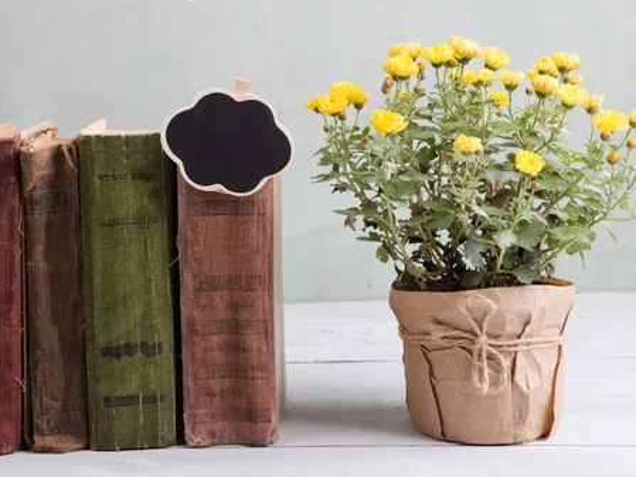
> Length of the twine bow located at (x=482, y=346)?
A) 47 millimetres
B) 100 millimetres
B
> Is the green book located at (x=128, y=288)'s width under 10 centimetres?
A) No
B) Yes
B
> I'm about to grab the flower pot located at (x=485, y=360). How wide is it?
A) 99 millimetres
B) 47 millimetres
A
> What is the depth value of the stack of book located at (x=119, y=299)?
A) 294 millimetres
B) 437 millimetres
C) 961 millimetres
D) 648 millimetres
C
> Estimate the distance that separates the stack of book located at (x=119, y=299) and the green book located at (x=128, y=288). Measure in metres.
0.009 metres
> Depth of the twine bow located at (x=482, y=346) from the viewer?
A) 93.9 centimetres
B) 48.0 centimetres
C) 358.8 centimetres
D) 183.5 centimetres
A
